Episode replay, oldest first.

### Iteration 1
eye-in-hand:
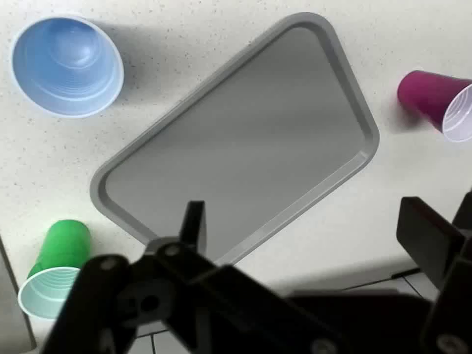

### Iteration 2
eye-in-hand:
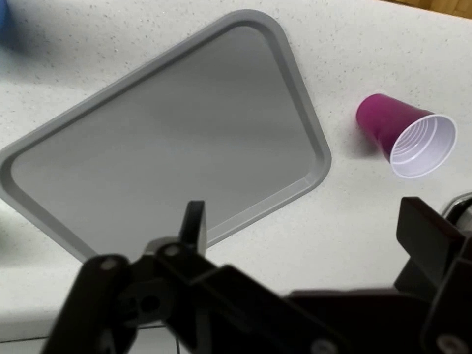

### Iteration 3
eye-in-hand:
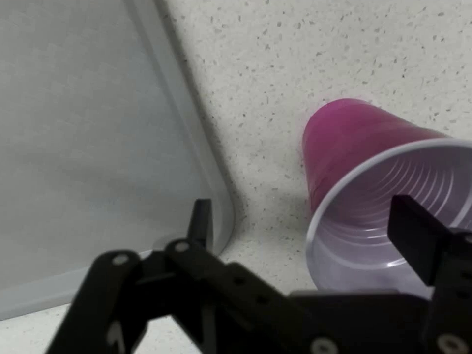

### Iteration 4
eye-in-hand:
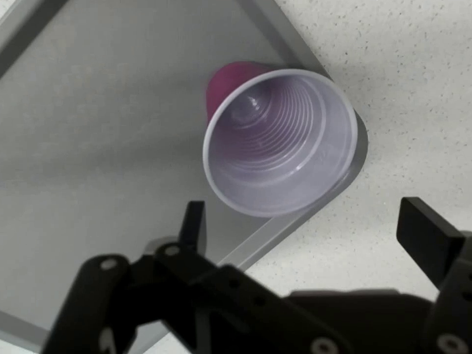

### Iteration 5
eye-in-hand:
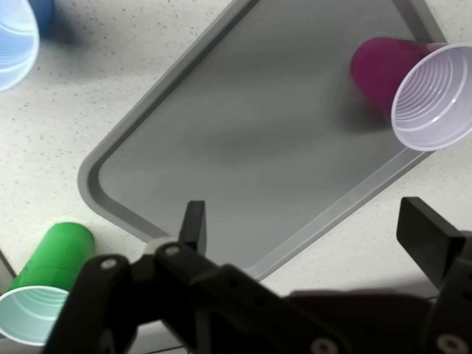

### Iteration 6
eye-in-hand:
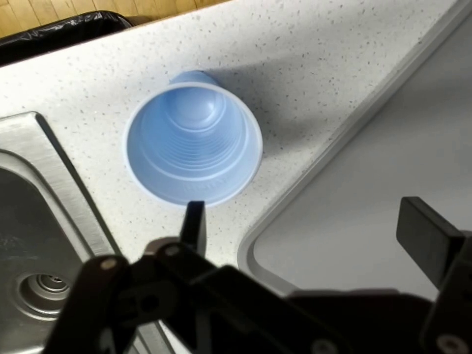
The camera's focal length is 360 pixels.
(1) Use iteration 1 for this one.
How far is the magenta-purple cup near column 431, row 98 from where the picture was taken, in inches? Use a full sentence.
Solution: Measured from the camera, the magenta-purple cup near column 431, row 98 is 20.5 inches away.
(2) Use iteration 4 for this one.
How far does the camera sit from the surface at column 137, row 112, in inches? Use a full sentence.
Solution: The surface at column 137, row 112 sits 11.8 inches from the camera.
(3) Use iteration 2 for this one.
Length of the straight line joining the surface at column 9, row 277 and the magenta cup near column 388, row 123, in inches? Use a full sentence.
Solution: Going straight from the surface at column 9, row 277 to the magenta cup near column 388, row 123 covers 23.6 inches.
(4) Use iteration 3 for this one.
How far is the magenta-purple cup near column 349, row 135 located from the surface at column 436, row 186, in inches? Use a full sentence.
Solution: The direct distance between the magenta-purple cup near column 349, row 135 and the surface at column 436, row 186 works out to 2.6 inches.
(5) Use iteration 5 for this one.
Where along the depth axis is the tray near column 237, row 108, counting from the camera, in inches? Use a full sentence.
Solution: The z-distance from the camera to the tray near column 237, row 108 is 15.7 inches.
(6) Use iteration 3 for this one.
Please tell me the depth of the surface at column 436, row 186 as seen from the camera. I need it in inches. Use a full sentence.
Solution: Judging by eye, the surface at column 436, row 186 is 7.5 inches from the camera.
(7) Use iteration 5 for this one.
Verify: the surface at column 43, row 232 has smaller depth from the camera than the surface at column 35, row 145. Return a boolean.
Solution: False
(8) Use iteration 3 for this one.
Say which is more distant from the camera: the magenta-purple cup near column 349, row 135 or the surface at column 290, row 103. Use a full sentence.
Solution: When the magenta-purple cup near column 349, row 135 and the surface at column 290, row 103 are compared by camera distance, the farther is the surface at column 290, row 103.
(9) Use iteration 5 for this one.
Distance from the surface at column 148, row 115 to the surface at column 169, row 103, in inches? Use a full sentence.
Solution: Between the surface at column 169, row 103 and the surface at column 148, row 115, the distance is 1.1 inches.
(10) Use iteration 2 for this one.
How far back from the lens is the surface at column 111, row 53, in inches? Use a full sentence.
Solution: Judging by eye, the surface at column 111, row 53 is 16.3 inches from the camera.
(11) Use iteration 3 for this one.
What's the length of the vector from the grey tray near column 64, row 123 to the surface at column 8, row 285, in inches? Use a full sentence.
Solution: The grey tray near column 64, row 123 and the surface at column 8, row 285 sit about 6.7 inches from each other.
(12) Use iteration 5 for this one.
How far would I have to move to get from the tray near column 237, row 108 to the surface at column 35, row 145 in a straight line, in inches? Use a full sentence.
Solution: The tray near column 237, row 108 and the surface at column 35, row 145 are 8.8 inches apart.
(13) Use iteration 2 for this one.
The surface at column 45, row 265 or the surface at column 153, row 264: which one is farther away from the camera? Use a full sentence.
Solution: Between the surface at column 45, row 265 and the surface at column 153, row 264, the more distant from the lens is the surface at column 45, row 265.
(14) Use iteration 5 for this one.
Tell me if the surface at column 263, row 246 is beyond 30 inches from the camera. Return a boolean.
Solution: False
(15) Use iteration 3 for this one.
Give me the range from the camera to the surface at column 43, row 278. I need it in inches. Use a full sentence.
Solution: The range from the camera to the surface at column 43, row 278 is 12.2 inches.
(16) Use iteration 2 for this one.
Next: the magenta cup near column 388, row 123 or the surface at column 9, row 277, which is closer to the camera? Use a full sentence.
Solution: Between the magenta cup near column 388, row 123 and the surface at column 9, row 277, the one that comes first in depth is the magenta cup near column 388, row 123.
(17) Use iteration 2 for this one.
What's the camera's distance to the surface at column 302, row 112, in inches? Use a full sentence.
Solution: The distance between the lens and the surface at column 302, row 112 is 19.8 inches.
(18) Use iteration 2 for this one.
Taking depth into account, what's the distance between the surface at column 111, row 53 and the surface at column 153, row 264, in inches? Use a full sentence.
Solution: The vector from the surface at column 111, row 53 to the surface at column 153, row 264 has a length of 14.5 inches.
